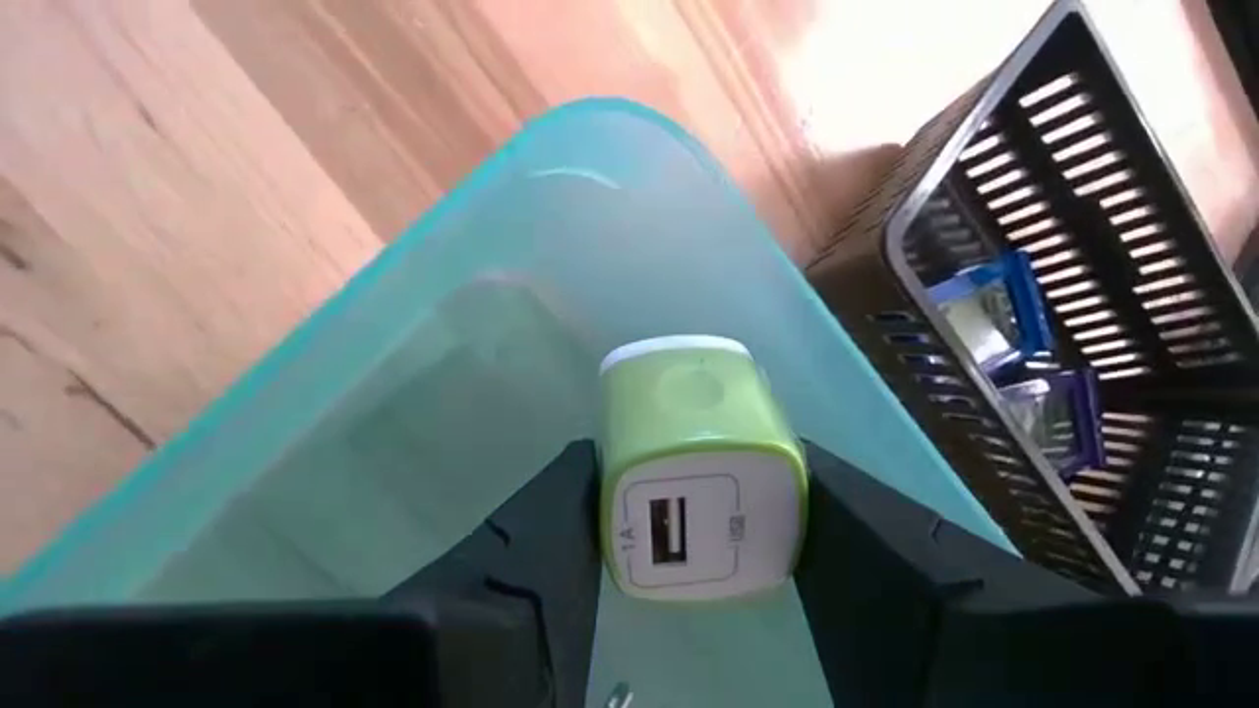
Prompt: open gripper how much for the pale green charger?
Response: 0.028 m

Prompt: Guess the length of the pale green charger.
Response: 0.041 m

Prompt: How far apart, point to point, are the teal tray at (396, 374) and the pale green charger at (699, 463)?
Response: 0.080 m

